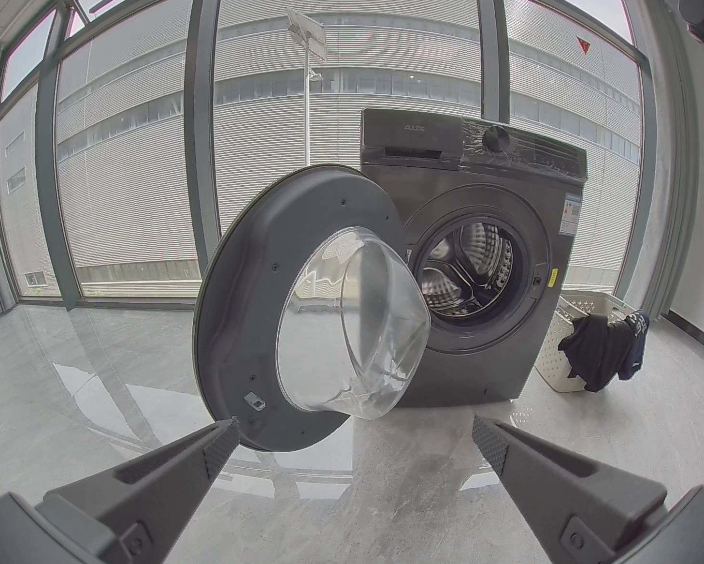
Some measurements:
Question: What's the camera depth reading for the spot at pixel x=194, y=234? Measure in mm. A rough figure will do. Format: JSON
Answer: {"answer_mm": 1183}

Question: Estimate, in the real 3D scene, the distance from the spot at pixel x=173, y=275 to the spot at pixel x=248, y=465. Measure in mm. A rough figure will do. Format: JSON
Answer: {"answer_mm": 1257}

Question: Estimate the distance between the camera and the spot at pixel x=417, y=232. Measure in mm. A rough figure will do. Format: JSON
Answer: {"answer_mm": 562}

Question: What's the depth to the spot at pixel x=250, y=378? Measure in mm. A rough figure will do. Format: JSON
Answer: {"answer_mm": 246}

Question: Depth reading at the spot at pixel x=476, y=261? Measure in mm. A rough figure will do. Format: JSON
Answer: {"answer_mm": 864}

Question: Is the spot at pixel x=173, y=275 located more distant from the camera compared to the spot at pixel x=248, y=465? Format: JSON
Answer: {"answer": true}

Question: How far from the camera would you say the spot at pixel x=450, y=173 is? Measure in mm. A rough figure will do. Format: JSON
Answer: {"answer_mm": 503}

